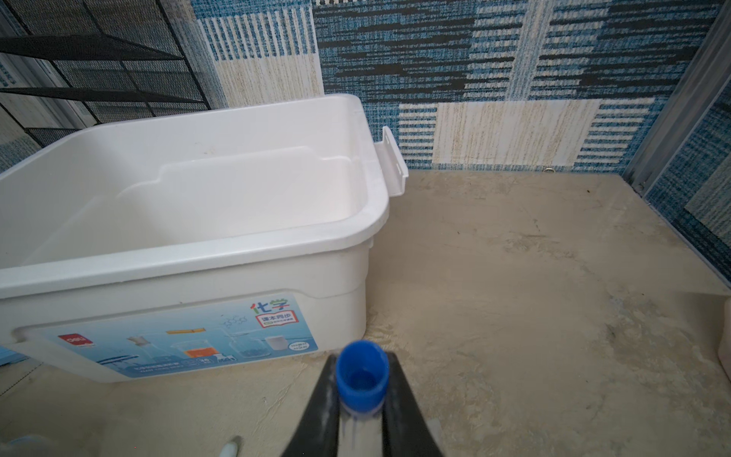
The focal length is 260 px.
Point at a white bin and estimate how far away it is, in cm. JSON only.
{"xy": [198, 253], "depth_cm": 13.3}
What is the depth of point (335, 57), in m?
0.450
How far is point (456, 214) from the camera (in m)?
0.400
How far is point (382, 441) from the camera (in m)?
0.089
